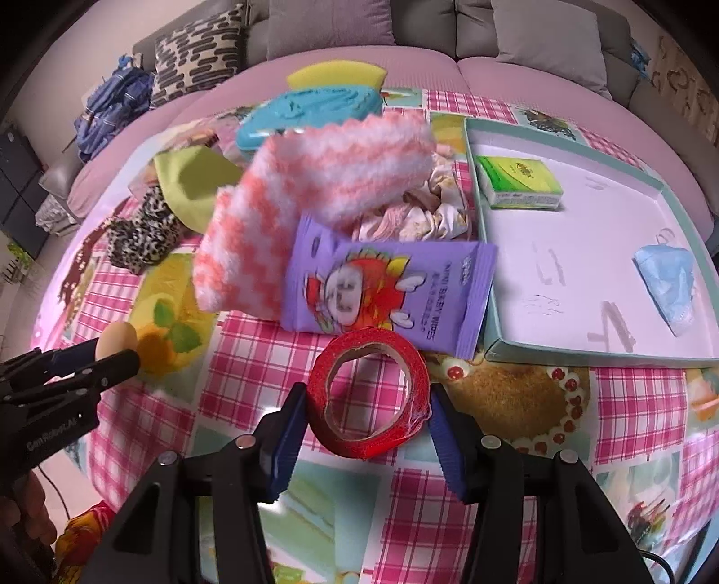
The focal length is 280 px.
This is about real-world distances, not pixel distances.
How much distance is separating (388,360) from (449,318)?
0.133 feet

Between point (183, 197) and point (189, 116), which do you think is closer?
point (183, 197)

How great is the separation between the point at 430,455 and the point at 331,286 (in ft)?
0.31

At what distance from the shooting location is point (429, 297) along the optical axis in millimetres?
125

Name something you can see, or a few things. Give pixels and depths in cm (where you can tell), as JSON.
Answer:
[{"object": "blue face mask", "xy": [667, 285]}, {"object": "shallow box", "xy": [584, 354], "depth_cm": 10.7}, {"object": "green tissue pack", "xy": [518, 181], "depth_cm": 16.5}]

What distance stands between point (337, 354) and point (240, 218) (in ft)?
0.24

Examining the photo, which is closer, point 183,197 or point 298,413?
point 298,413

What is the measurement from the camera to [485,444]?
2.90 inches

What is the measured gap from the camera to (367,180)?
0.12 meters

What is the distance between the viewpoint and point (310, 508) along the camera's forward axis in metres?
0.12

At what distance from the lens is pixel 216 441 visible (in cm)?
13.5

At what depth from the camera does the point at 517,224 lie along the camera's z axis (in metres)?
0.18

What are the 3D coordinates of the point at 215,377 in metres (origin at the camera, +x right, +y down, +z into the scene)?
(-0.094, 0.038, 0.153)

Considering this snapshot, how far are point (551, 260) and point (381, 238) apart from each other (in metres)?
0.13

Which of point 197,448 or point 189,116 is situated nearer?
point 197,448

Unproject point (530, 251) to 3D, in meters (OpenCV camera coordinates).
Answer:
(0.117, -0.046, 0.165)

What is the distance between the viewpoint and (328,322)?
13.0 centimetres

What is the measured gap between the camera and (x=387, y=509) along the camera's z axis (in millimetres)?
113
